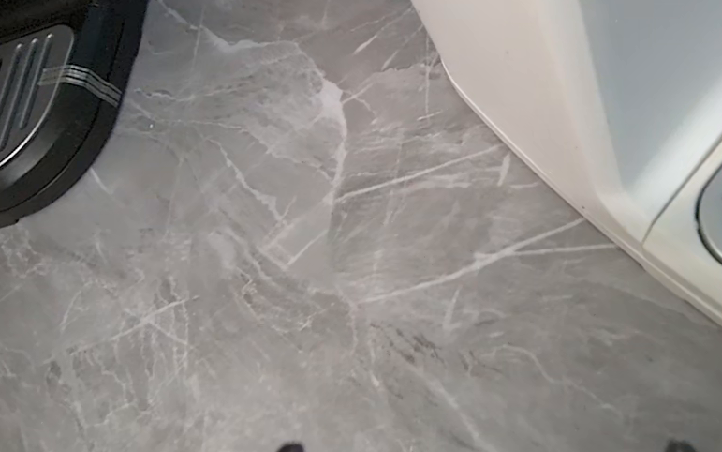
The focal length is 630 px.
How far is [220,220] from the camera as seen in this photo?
0.882 feet

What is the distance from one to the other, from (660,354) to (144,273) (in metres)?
0.198

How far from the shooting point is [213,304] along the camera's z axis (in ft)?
0.842

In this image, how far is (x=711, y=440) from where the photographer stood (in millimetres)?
165

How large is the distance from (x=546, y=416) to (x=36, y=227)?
0.238 meters

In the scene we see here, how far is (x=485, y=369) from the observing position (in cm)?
20.0

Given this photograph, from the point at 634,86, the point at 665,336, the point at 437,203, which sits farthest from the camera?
the point at 437,203

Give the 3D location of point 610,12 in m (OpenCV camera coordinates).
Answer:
(0.050, -0.040, 0.115)

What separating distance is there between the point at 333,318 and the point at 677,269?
0.116m

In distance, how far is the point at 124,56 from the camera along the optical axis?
1.066 ft

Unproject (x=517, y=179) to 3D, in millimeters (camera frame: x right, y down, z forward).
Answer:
(55, -15, 214)

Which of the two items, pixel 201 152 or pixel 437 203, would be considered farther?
pixel 201 152

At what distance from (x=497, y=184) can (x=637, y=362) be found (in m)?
0.071

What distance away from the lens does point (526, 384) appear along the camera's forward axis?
0.193 meters

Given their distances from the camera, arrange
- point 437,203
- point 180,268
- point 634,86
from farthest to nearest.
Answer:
point 180,268 → point 437,203 → point 634,86

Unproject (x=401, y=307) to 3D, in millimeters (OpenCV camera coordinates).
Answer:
(15, 24, 220)

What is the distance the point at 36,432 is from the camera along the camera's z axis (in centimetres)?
27.4

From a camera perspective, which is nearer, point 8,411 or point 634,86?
point 634,86

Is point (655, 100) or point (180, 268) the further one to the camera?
point (180, 268)

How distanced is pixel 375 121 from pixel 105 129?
0.136 meters

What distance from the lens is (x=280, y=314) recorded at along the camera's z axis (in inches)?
9.50

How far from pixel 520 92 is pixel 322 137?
0.366 ft

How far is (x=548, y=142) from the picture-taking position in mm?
176
